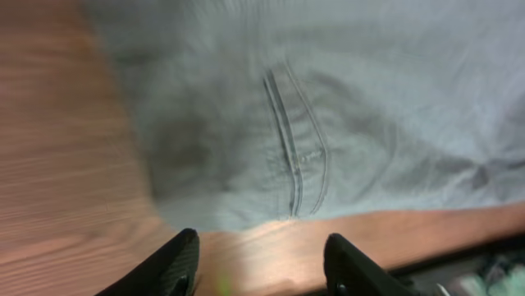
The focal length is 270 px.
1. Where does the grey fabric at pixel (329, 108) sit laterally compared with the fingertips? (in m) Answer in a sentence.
The lateral offset of the grey fabric at pixel (329, 108) from the gripper fingertips is 0.055 meters right.
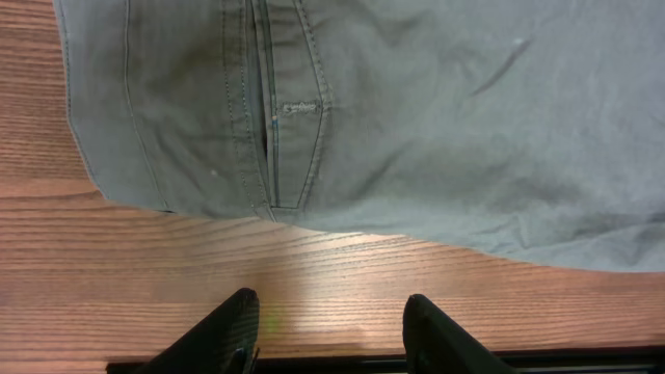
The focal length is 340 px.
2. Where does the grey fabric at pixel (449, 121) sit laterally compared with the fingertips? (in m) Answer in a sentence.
The lateral offset of the grey fabric at pixel (449, 121) from the gripper fingertips is 0.074 meters right.
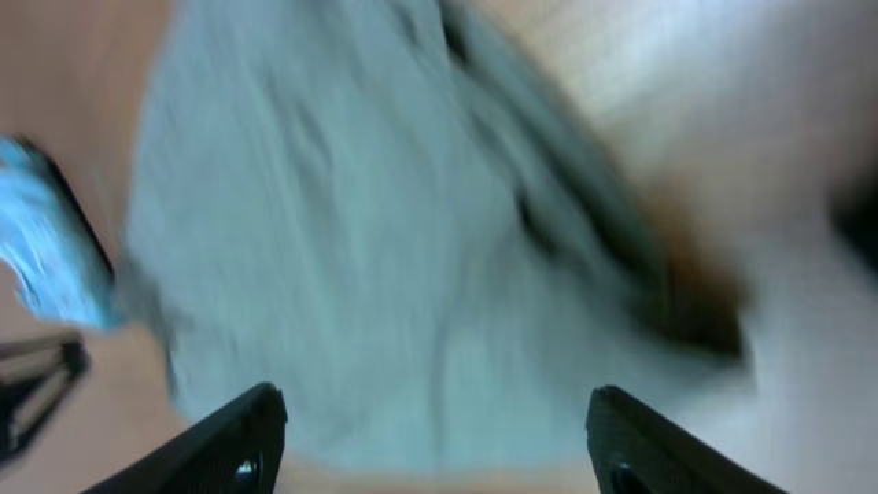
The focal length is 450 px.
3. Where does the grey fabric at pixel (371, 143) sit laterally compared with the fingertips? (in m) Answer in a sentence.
The lateral offset of the grey fabric at pixel (371, 143) from the gripper fingertips is 0.033 meters left.
